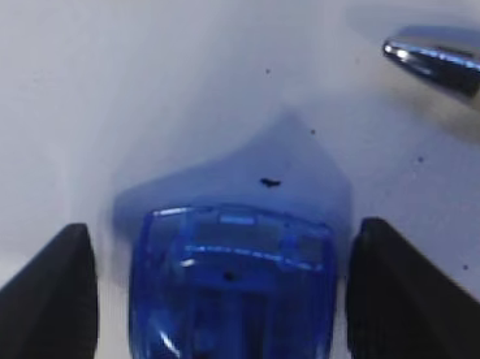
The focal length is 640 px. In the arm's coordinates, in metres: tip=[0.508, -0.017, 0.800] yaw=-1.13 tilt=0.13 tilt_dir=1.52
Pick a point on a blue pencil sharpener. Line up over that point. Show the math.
Blue pencil sharpener: at (234, 318)
Spot straight below the gripper: (217, 239)
Gap right in the picture ≈ 0.004 m
Gap up in the picture ≈ -0.008 m
Picture right, in the arm's axes = (cos(yaw), sin(yaw)) = (cos(-1.13), sin(-1.13)) = (0.427, -0.904)
Picture up, in the arm's axes = (-sin(yaw), cos(yaw)) = (0.904, 0.427)
Move = gap right * picture right + gap up * picture up = 0.004 * (0.427, -0.904) + (-0.008) * (0.904, 0.427) = (-0.006, -0.007) m
Target = tip + move = (0.508, -0.017) + (-0.006, -0.007) = (0.502, -0.024) m
Length of the move = sqrt((-0.006)^2 + (-0.007)^2) = 0.009 m
Already lined up (within 0.02 m)? 0.009 < 0.02, so yes
